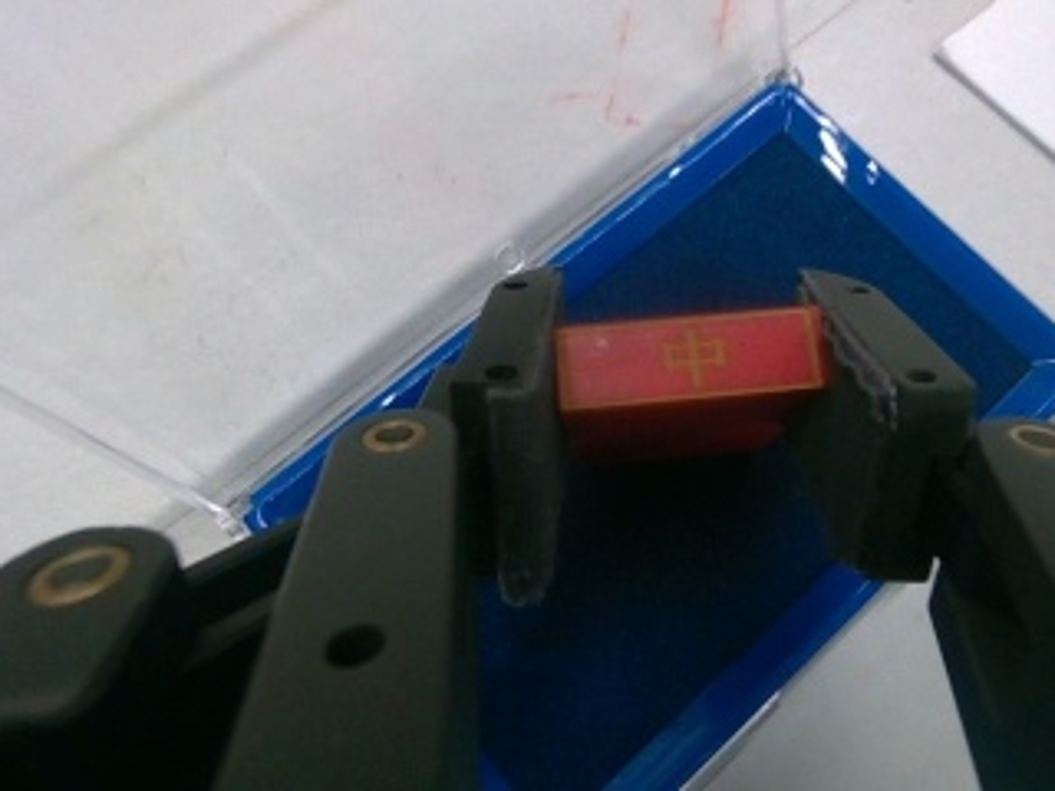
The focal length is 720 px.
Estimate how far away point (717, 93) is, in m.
0.162
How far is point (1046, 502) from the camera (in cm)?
6.8
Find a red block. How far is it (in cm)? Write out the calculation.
Location: (684, 387)
Opposite edges: (563, 397), (825, 373)
Size in the image = √((825 − 563)² + (397 − 373)²) = 263 px
Real size ≈ 3.6 cm
Depth = focal length × real size / size in the image = 720 × 3.6 / 263 = 9.9 cm
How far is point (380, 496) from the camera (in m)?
0.068
